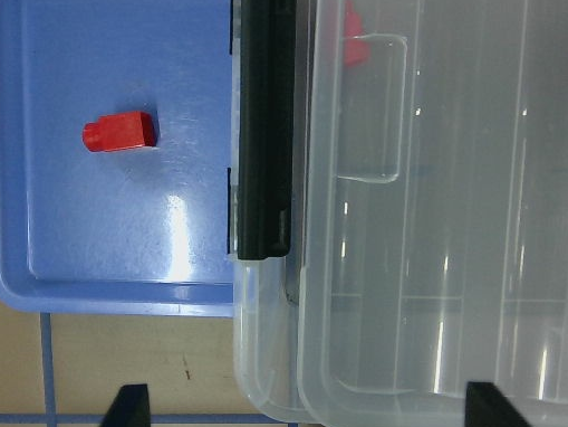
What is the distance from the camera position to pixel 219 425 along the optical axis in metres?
0.503

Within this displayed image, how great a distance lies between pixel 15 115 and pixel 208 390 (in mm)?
313

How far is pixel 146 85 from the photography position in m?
0.464

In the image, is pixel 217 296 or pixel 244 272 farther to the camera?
pixel 217 296

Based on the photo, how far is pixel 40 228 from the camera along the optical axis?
1.577 feet

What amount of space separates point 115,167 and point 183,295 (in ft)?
0.440

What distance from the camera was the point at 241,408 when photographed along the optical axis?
50.0 cm

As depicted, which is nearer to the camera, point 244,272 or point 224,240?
point 244,272

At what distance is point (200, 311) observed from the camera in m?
0.462

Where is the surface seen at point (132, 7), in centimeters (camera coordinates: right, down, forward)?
(-13.6, -18.5, 45.6)

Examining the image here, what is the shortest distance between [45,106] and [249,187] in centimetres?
27.3

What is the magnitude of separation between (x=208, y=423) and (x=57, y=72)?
0.359 m

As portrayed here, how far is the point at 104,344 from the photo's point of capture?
49.5cm

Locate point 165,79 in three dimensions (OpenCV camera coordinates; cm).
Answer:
(-10.7, -12.1, 46.4)

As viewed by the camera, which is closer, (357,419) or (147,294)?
(357,419)

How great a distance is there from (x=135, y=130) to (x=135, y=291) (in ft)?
0.483

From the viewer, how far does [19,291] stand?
1.527 feet

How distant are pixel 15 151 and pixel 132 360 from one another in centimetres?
22.3

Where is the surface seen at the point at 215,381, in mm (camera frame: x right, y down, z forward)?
(-65, 161, 498)

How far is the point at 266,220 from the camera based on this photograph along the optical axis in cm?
30.6

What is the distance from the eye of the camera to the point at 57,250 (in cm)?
48.3
